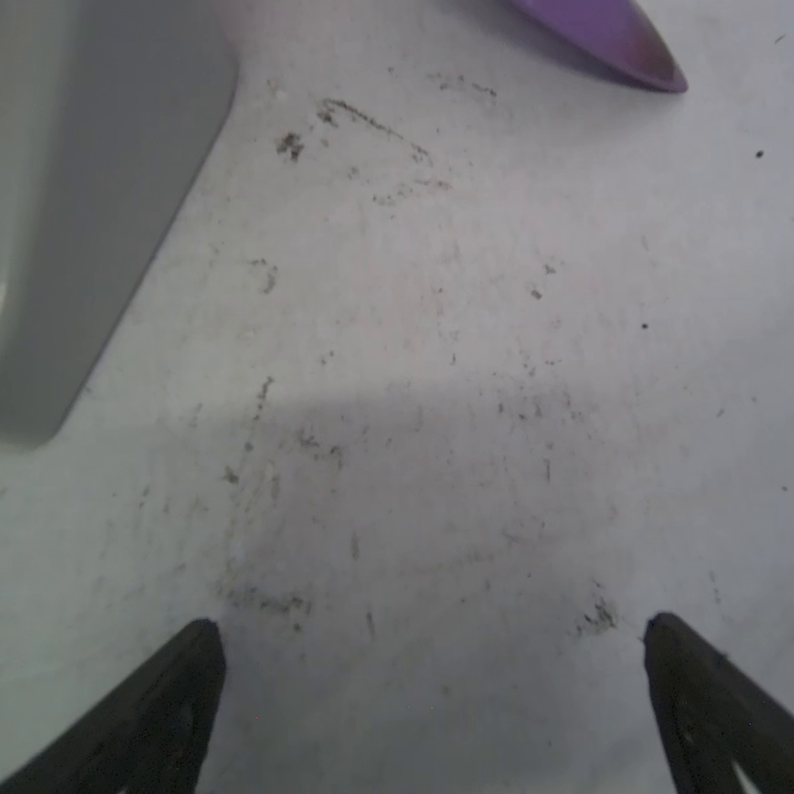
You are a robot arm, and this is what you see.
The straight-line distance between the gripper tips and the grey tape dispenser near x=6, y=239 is 11 cm.
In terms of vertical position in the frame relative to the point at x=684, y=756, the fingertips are further up.
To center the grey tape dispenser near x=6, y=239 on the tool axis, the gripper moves 8 cm left and 7 cm up.
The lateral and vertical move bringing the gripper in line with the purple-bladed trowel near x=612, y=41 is 6 cm right and 12 cm up.
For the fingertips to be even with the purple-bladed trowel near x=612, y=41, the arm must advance 11 cm.
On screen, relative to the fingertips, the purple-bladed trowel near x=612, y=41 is higher.
